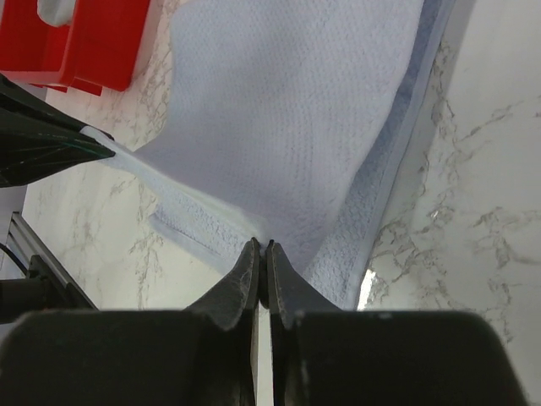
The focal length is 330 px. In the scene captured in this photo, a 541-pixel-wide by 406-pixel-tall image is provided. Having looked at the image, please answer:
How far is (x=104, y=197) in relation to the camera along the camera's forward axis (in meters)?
0.432

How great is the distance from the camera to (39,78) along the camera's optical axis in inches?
15.96

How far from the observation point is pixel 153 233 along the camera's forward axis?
0.348 m

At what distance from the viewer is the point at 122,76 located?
0.408 metres

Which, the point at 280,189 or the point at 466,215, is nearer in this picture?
the point at 466,215

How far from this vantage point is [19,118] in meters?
0.219

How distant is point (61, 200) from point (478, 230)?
57.8cm

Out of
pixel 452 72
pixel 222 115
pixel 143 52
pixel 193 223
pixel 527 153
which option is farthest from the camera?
pixel 143 52

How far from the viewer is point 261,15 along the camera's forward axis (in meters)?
0.255

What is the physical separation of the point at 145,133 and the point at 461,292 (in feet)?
1.132

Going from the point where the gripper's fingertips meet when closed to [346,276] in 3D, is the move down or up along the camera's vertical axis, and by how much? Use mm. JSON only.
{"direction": "down", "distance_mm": 24}

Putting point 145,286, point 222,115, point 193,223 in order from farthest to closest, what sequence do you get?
point 145,286, point 193,223, point 222,115

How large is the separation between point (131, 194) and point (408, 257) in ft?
1.040

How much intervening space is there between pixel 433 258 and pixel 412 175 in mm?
46

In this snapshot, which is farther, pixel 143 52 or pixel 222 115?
pixel 143 52

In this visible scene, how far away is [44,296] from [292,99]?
0.479m

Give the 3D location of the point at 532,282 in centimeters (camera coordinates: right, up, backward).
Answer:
(11.8, -3.5, -14.7)

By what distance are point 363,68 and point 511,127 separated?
8.7cm

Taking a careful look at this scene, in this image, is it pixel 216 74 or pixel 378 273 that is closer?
pixel 378 273

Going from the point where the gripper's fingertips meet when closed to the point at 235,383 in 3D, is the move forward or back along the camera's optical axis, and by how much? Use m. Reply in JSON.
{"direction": "back", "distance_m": 0.092}

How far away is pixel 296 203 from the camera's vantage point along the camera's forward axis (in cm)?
22.1

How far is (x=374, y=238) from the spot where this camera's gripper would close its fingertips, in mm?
79

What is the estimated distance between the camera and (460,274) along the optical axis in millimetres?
165

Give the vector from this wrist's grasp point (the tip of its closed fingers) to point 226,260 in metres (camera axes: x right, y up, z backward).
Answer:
(-0.033, -0.025, -0.120)

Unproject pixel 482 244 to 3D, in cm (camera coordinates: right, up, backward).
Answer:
(10.4, -2.0, -16.0)

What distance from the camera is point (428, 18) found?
0.617 ft

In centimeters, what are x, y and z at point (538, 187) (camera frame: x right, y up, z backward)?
(12.3, 0.8, -14.9)
